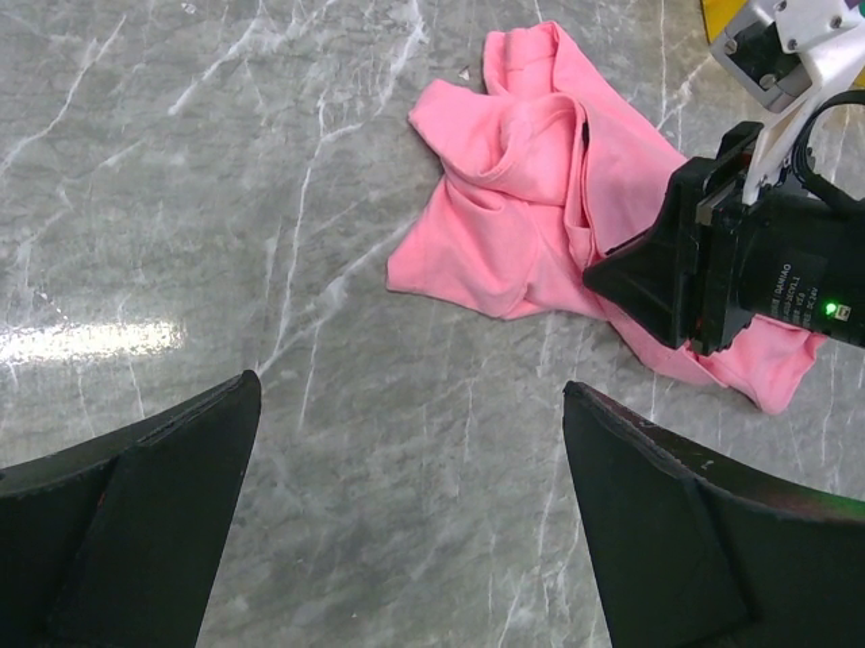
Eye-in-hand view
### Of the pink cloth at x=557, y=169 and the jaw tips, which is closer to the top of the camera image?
the pink cloth at x=557, y=169

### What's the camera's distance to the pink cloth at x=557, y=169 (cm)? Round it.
35

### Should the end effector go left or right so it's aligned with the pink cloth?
right

